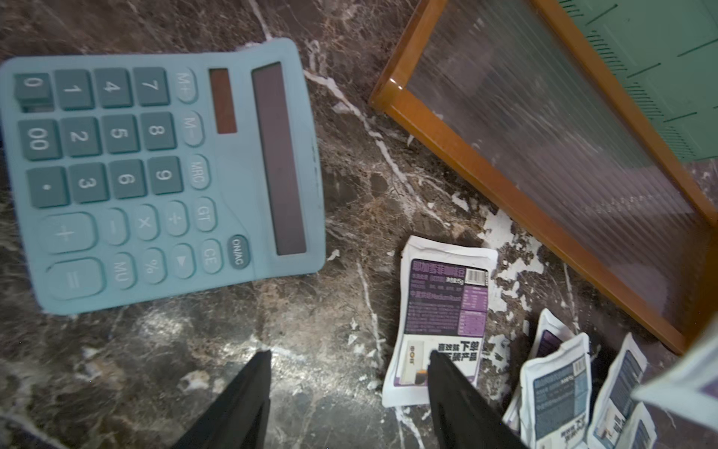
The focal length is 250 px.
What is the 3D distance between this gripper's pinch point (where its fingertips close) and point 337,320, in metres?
0.092

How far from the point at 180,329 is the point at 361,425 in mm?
145

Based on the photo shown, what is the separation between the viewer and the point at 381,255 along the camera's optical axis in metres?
0.198

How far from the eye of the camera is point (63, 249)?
0.120 metres

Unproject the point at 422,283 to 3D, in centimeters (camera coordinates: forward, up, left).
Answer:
(19.8, -4.4, -5.7)

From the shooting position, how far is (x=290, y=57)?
13.1 centimetres

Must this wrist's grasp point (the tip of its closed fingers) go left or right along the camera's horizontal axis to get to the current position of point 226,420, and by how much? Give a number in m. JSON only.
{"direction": "left", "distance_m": 0.030}

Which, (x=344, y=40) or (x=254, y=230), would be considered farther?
(x=344, y=40)

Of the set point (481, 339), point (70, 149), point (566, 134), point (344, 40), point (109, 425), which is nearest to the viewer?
point (70, 149)

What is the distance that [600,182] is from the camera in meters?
0.287

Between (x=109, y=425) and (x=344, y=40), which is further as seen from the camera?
(x=344, y=40)

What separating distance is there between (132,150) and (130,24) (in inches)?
3.03

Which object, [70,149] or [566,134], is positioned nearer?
[70,149]

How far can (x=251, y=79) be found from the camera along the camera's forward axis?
13.6 cm

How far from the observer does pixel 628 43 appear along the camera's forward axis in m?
0.237

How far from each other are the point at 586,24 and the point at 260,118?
1.044 ft

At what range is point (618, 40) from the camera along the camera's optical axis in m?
0.239

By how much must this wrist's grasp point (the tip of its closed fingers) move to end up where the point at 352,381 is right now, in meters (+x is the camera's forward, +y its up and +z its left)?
(0.094, -0.061, -0.001)

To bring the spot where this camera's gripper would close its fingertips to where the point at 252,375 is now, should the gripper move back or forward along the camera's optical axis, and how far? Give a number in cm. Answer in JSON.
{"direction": "back", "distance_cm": 1.9}

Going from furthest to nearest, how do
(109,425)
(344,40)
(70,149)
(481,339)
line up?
(481,339) → (344,40) → (109,425) → (70,149)

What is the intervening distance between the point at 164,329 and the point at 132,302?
28 mm

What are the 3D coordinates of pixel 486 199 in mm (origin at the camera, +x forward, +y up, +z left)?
(234, 22, -127)

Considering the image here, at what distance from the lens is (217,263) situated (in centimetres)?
13.5

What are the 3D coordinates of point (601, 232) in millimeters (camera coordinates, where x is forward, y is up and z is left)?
(288, -9, -289)

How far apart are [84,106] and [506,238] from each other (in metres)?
0.312

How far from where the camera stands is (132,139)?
0.410ft

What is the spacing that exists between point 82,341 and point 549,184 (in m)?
0.385
